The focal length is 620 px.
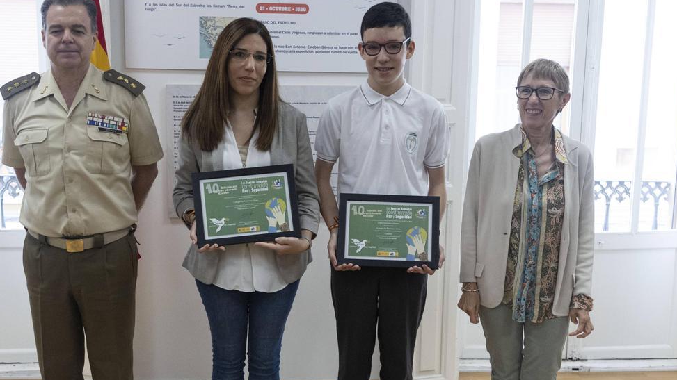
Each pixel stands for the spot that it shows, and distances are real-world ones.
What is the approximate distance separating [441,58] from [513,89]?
1.98 ft

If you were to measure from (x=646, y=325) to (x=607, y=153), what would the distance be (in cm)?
98

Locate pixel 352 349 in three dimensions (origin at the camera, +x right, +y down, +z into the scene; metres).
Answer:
(0.05, 0.55, 2.12)

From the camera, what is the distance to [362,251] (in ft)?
6.67

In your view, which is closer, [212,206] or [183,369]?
[212,206]

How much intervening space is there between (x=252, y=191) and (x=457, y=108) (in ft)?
4.09

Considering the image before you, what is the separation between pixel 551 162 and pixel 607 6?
1.60 metres

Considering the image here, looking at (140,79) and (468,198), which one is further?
(140,79)

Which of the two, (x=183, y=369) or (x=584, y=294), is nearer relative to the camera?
(x=584, y=294)

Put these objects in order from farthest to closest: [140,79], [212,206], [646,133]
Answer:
[646,133], [140,79], [212,206]

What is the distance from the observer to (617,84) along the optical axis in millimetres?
3263

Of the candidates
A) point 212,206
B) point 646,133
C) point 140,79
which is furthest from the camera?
point 646,133

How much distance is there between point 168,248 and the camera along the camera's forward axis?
2.86 metres

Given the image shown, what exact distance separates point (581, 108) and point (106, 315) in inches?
99.0

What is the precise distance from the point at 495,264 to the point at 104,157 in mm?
1338

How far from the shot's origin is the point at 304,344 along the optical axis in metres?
3.00

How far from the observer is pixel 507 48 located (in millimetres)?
3173

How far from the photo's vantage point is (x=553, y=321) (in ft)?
6.65

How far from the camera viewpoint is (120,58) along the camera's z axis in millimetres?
2745

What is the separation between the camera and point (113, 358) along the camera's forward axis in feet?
6.93

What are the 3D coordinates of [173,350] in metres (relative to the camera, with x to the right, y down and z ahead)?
(-0.80, 0.78, 2.94)

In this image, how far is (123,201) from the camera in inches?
82.3

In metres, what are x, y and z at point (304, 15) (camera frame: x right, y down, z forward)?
(-0.15, -0.78, 2.78)
